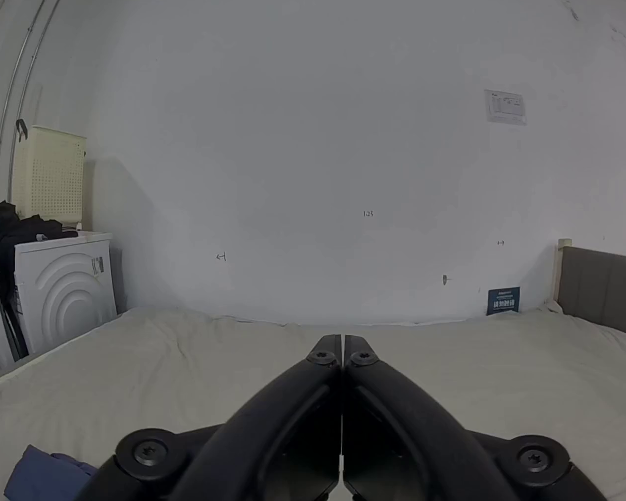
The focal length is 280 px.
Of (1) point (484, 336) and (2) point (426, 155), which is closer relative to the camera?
(1) point (484, 336)

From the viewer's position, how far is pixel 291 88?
1.10 meters

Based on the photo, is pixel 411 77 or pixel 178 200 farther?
pixel 178 200

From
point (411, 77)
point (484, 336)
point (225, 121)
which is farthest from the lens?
point (225, 121)

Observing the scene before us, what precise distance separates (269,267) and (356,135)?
0.68 metres

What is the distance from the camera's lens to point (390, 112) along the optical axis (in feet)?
3.50

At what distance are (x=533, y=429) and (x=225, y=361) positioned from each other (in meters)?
0.84

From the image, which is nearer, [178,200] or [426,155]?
[426,155]

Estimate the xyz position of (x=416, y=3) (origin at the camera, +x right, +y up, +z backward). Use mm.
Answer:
(483, 1205, -952)

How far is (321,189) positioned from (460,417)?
0.95m

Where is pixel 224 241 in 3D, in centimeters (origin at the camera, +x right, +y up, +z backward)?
(-39.7, 3.6, -123.6)

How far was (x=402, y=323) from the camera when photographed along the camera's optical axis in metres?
1.17

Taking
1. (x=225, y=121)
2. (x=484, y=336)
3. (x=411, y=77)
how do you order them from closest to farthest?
(x=484, y=336), (x=411, y=77), (x=225, y=121)

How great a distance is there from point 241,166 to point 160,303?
810mm

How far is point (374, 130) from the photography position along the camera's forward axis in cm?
108.7

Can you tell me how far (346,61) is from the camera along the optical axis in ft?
3.46

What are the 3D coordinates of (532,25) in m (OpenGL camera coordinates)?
(1.188, 1.212, -0.863)

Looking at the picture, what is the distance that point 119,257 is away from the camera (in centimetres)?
133.9

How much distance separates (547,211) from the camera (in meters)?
1.03

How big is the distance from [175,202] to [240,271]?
0.46m

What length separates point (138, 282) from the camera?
1336 millimetres

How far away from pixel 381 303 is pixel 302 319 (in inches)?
13.83

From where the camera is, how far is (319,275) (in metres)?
1.20
